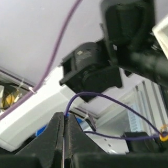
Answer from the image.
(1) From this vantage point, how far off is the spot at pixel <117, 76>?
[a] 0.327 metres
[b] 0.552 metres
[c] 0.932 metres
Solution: a
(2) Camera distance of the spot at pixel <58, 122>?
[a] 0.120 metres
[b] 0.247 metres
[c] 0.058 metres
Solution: a
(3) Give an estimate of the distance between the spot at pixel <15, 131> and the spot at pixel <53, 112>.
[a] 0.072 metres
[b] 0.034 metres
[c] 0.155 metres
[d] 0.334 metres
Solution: a
